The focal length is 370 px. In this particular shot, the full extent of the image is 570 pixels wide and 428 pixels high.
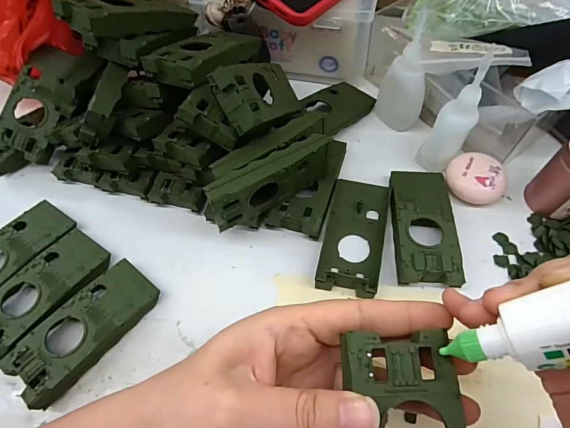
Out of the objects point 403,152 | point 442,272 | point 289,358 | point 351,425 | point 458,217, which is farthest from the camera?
point 403,152

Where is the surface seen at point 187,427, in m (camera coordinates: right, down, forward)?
(-0.038, 0.083, 0.143)

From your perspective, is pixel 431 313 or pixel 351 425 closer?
pixel 351 425

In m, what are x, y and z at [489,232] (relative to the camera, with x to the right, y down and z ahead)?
(0.171, 0.016, 0.308)

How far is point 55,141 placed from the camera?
331mm

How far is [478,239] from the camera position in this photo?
12.02 inches

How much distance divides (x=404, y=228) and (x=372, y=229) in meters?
0.027

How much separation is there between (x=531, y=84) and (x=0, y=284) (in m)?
0.428

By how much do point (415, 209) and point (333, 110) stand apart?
0.404 feet

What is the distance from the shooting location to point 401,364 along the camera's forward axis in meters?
0.155

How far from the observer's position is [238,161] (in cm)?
27.2

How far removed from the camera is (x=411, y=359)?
155 millimetres

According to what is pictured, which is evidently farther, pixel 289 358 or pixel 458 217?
pixel 458 217

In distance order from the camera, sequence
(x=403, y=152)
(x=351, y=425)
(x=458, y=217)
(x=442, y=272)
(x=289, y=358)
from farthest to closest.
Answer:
(x=403, y=152), (x=458, y=217), (x=442, y=272), (x=289, y=358), (x=351, y=425)

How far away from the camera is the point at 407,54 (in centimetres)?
31.3

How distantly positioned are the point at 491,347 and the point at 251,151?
19.8cm

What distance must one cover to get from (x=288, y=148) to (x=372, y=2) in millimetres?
177

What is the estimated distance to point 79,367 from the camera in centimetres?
25.4

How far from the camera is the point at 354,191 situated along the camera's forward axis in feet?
1.096

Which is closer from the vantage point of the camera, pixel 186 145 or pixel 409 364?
pixel 409 364

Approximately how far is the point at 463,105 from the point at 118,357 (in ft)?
1.065

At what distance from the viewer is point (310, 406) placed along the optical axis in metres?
0.143

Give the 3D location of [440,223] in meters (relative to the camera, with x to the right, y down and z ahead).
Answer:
(0.123, 0.007, 0.293)
